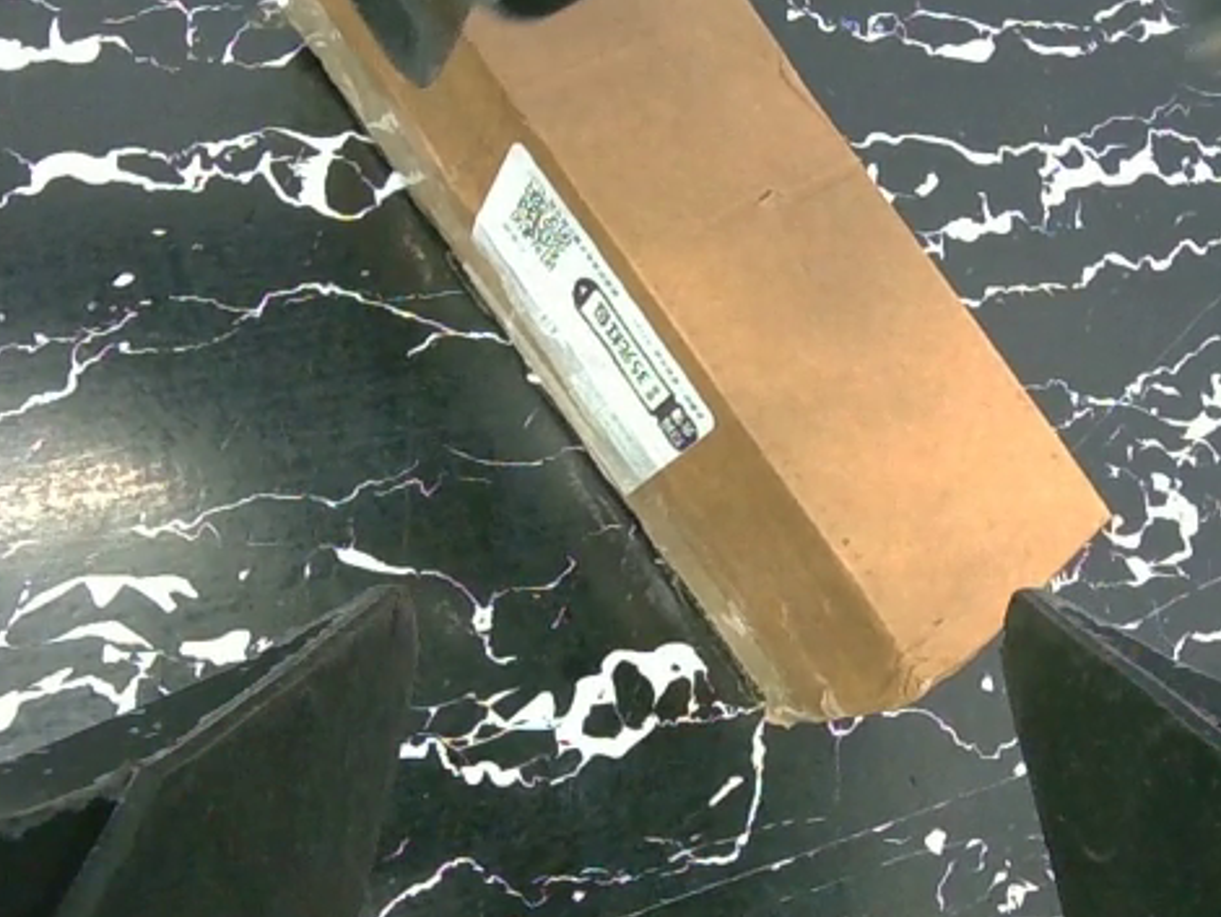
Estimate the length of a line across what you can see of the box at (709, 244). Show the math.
Actual span ≈ 9.8 cm
Opposite edges: (532, 367), (848, 148)
Span in pixels = √((848 - 532)² + (367 - 148)²) = 384 px
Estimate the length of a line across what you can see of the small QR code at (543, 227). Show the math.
Actual span ≈ 1.7 cm
Opposite edges: (519, 198), (564, 251)
Span in pixels = √((564 - 519)² + (251 - 198)²) = 70 px
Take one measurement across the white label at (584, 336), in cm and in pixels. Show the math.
Actual span ≈ 7.6 cm
Opposite edges: (488, 198), (670, 461)
Span in pixels = √((670 - 488)² + (461 - 198)²) = 320 px
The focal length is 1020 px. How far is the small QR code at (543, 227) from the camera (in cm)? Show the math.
Distance from the camera = focal length × actual span / span in pixels = 1020 × 1.7 / 70 = 24.8 cm
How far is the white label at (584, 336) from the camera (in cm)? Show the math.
Distance from the camera = focal length × actual span / span in pixels = 1020 × 7.6 / 320 = 24.2 cm
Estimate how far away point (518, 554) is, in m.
0.265
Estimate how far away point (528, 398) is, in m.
0.277
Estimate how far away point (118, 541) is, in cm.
23.3
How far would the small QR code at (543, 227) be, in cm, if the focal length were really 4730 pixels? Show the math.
Distance from the camera = focal length × actual span / span in pixels = 4730 × 1.7 / 70 = 114.9 cm
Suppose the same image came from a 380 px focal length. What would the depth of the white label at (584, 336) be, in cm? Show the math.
Distance from the camera = focal length × actual span / span in pixels = 380 × 7.6 / 320 = 9.0 cm
